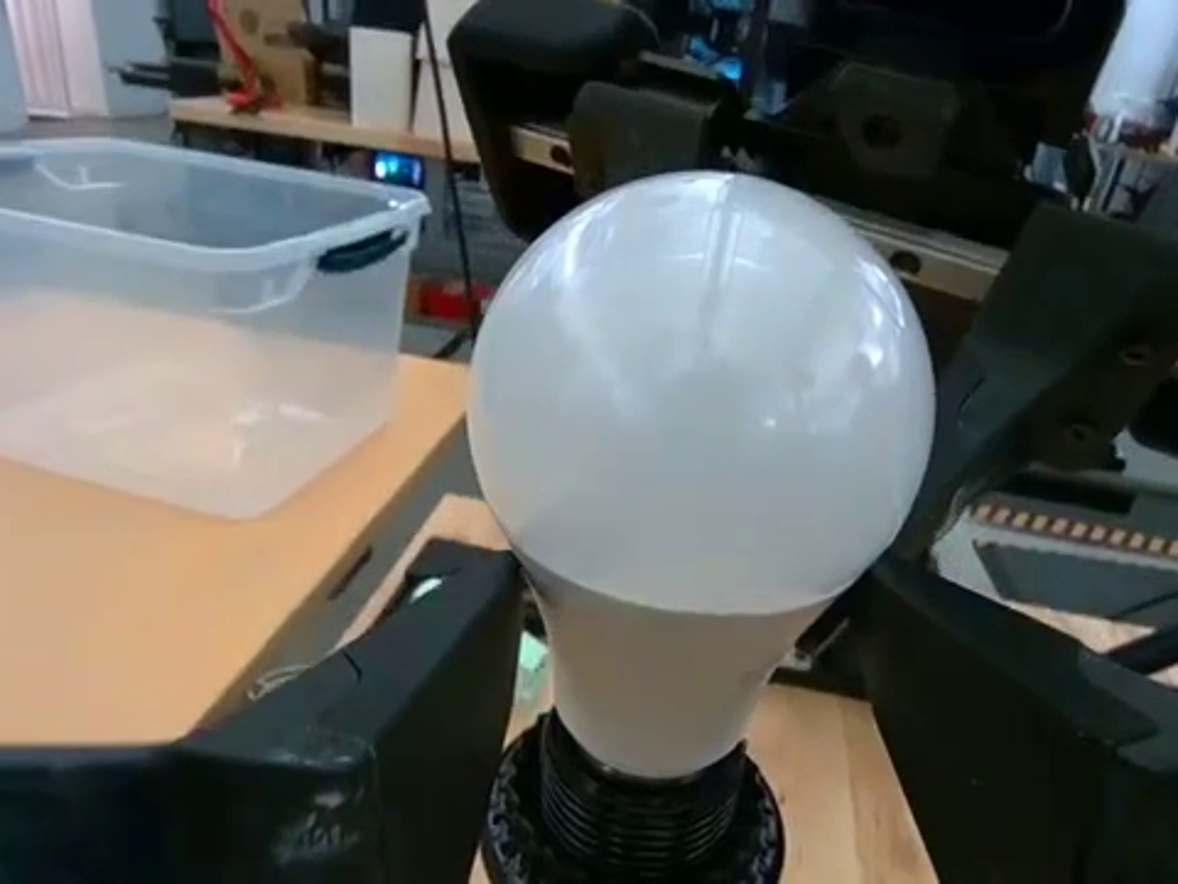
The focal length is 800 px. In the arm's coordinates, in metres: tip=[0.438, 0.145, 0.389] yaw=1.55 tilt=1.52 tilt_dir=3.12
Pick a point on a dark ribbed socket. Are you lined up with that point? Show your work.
Dark ribbed socket: at (631, 823)
Spot straight below the gripper: (672, 757)
Error right in the image ≈ -0.005 m
Error up in the image ≈ -0.006 m
Image right, in the arm's axes = (cos(yaw), sin(yaw)) = (cos(1.55), sin(1.55)) = (0.021, 1.000)
Image up, in the arm's axes = (-sin(yaw), cos(yaw)) = (-1.000, 0.021)
Move = error right · image right + error up · image up = -0.005 · (0.021, 1.000) + (-0.006) · (-1.000, 0.021) = (0.006, -0.005) m
New position = tip + move = (0.438, 0.145) + (0.006, -0.005) = (0.444, 0.140) m
Length of the move = √(0.006² + (-0.005)²) = 0.008 m
Lined up (within 0.02 m)? 0.008 < 0.02, so yes
